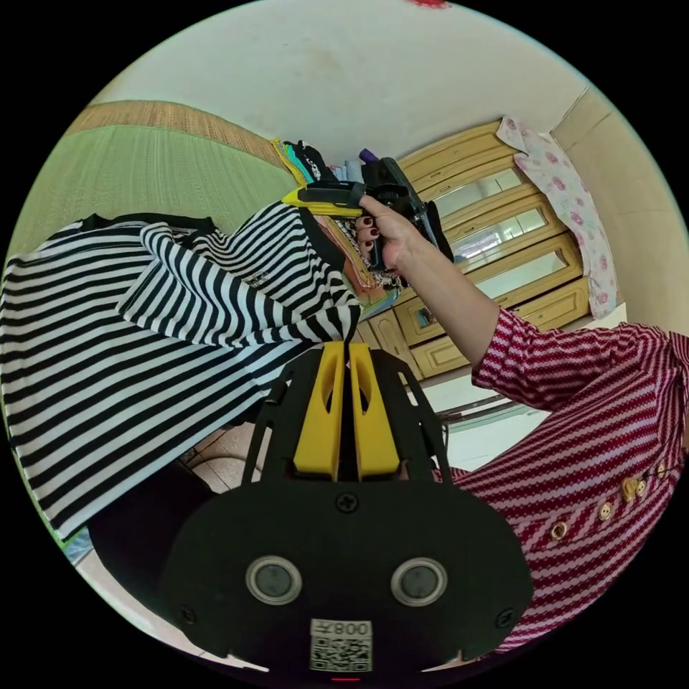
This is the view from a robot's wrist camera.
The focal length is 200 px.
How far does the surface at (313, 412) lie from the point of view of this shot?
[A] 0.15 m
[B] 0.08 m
[B]
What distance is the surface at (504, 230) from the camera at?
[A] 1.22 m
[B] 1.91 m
[A]
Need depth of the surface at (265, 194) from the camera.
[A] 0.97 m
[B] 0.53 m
[B]
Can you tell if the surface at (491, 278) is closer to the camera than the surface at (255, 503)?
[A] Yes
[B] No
[B]
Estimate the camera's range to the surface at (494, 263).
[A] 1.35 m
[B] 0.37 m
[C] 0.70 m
[A]
